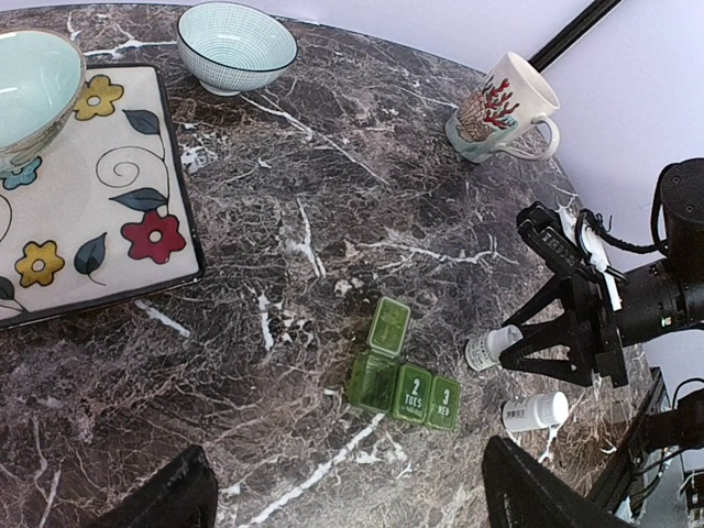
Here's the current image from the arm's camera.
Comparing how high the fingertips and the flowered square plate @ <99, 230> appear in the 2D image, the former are lower.
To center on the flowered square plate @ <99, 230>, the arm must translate left.
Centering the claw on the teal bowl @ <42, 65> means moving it 0.21 metres to the left and 0.14 metres up.
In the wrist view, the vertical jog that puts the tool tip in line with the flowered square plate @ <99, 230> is 0.02 metres up.
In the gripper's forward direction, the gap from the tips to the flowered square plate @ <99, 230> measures 0.14 metres.
